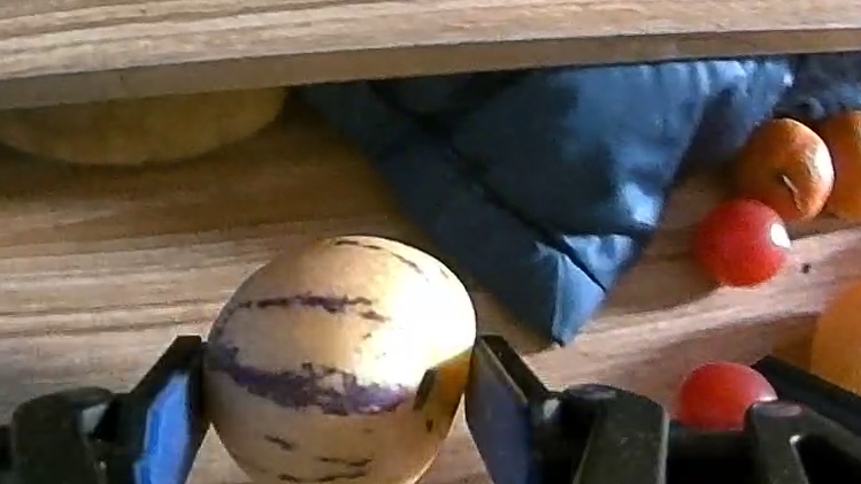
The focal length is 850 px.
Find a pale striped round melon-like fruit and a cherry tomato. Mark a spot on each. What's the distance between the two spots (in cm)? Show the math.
Pale striped round melon-like fruit: at (339, 352), depth ≈ 12.1 cm
Cherry tomato: at (742, 244), depth ≈ 20.3 cm
Difference in the image plane ≈ 10.5 cm
Depth difference = 20.3 - 12.1 = 8.2 cm
Straight-line distance = √(difference in the image plane² + depth difference²) = √(10.5² + 8.2²) = 13.3 cm
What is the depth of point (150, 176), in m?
0.212
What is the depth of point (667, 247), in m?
0.219
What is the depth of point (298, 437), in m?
0.121
